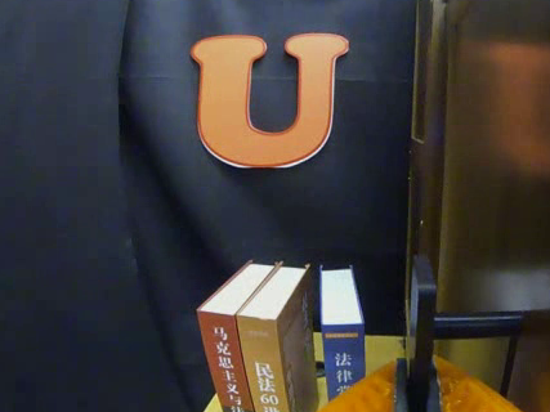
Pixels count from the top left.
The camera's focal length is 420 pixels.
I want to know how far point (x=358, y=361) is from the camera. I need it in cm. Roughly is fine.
35 cm.

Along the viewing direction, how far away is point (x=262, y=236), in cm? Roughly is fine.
83 cm.

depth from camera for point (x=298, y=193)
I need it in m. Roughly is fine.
0.80 m.

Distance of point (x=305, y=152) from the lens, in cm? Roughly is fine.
78 cm.

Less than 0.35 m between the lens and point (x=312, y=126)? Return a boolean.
False

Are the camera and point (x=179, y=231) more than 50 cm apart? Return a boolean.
True

